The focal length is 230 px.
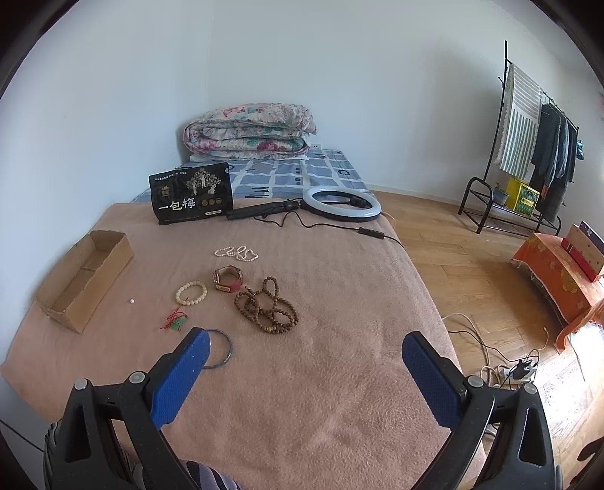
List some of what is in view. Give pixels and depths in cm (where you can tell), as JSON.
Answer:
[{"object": "cream beaded bracelet", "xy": [191, 293]}, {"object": "folded black stand", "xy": [263, 210], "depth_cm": 62.7}, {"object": "red cord", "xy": [176, 320]}, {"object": "white pearl strand", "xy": [237, 251]}, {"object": "red strap", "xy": [227, 281], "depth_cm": 42.6}, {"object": "folded floral quilt", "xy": [251, 128], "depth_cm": 109.1}]

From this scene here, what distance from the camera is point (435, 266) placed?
1072 millimetres

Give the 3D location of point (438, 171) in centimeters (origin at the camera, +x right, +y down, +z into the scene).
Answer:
(116.7, -78.2, 165.3)

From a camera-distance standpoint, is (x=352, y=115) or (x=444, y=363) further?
(x=352, y=115)

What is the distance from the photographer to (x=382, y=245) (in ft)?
1.843

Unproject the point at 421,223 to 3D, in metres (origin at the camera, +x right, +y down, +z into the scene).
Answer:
(0.810, -0.264, 1.440)

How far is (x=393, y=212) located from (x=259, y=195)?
108.2 cm

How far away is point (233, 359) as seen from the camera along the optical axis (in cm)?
30.3

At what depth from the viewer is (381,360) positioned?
0.315 m

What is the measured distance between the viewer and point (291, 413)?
9.75 inches

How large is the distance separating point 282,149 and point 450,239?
3.918ft

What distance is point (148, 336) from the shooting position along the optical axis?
12.10 inches

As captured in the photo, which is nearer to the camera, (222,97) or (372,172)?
(222,97)

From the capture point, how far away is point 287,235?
0.567 m

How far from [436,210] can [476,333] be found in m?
1.242

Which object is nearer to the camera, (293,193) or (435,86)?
(293,193)

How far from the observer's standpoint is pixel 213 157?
1160 mm

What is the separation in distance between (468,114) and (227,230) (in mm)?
2104
